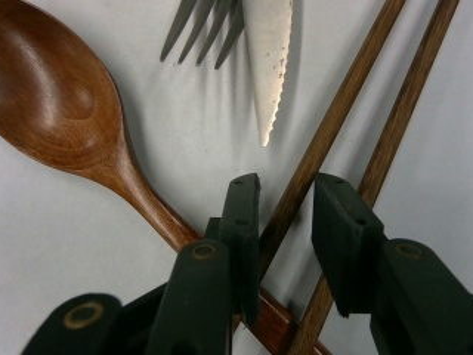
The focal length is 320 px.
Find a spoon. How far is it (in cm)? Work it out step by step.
Position in the image: (33, 79)
Edges: (34, 158), (112, 81)
Apparent size = sqrt((112 - 34)^2 + (158 - 81)^2) = 110 px
Physical size: about 3.7 cm
Depth = focal length * physical size / apparent size = 320 * 3.7 / 110 = 10.8 cm
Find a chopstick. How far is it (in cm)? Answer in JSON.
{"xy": [315, 314], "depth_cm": 9.9}
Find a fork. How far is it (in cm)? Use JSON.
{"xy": [237, 28], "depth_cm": 11.4}
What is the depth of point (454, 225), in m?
0.12
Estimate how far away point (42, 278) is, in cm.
12.1
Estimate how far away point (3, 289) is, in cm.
12.1
